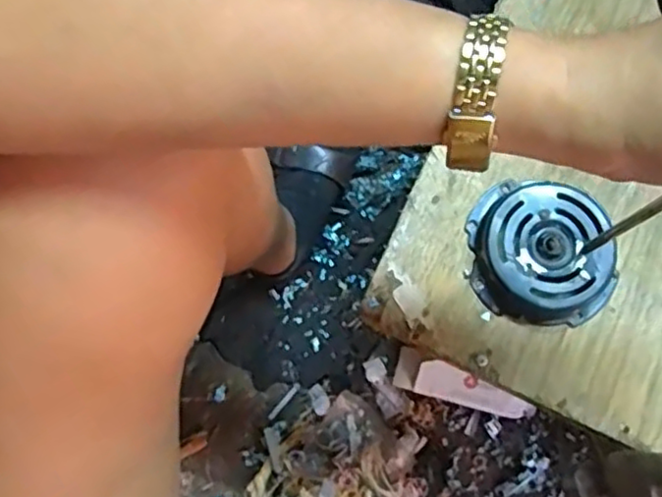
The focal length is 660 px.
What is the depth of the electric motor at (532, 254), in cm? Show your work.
Edge pixels: (468, 248), (617, 248)
Real size ≈ 9.1 cm
Apparent size = 617 - 468 = 149 px
Depth = focal length × real size / apparent size = 660 × 9.1 / 149 = 40.3 cm
